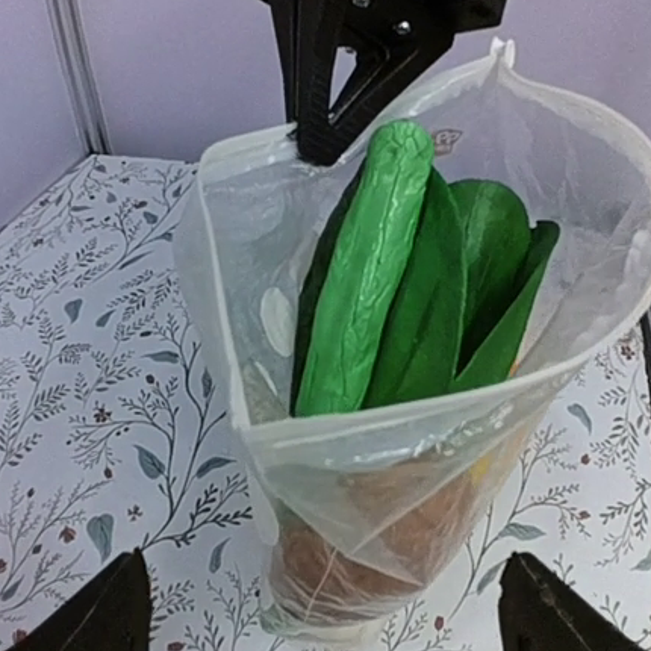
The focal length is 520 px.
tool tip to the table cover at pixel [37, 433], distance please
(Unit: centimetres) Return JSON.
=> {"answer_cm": 33.5}
